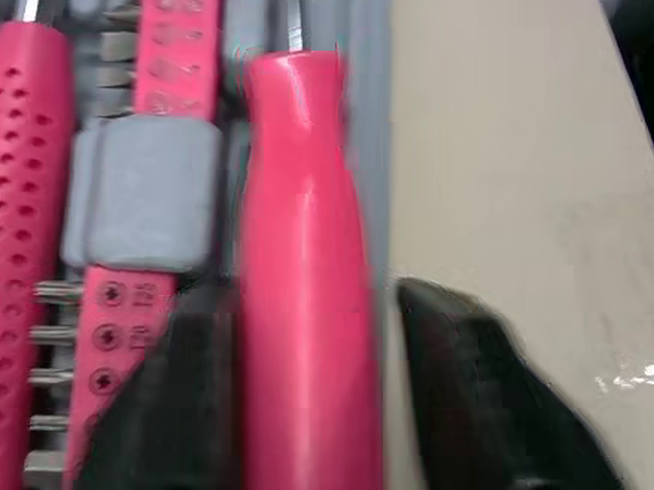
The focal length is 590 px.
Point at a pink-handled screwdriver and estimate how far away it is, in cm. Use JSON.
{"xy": [310, 422], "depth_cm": 7.9}
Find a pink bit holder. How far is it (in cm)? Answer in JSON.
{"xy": [163, 107], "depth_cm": 10.8}
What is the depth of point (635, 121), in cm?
12.6
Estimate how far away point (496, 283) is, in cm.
11.6
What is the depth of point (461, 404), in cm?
7.0
